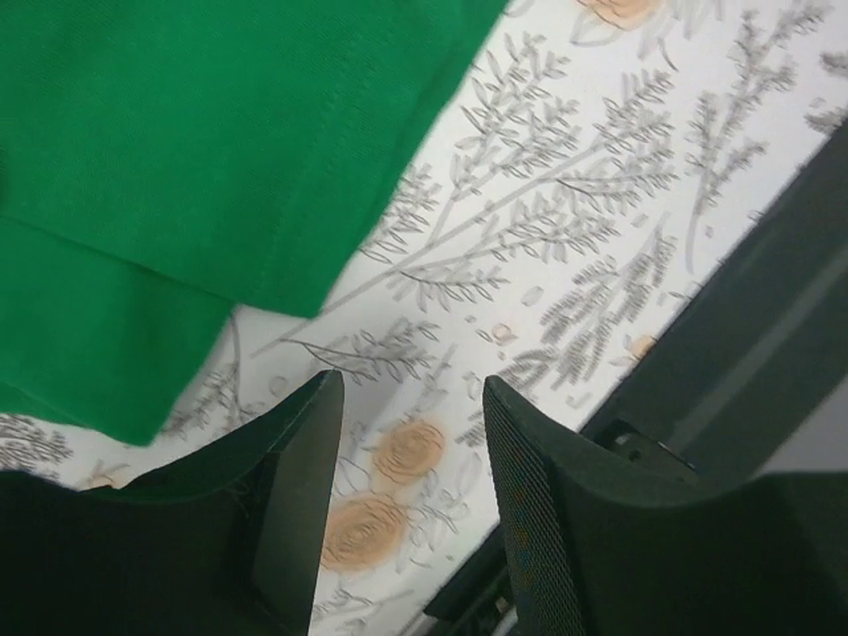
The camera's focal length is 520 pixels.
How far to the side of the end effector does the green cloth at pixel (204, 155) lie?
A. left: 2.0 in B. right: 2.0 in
A.
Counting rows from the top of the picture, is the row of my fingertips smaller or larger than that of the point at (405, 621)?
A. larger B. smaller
B.
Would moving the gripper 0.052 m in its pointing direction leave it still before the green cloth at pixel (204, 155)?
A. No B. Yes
A.
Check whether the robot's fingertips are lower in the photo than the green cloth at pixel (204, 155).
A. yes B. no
A.
